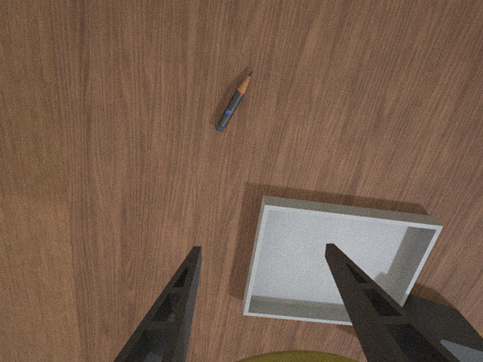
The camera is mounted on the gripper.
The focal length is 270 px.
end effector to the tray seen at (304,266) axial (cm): 28.6
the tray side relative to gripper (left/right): right
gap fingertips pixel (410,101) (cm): 37.1
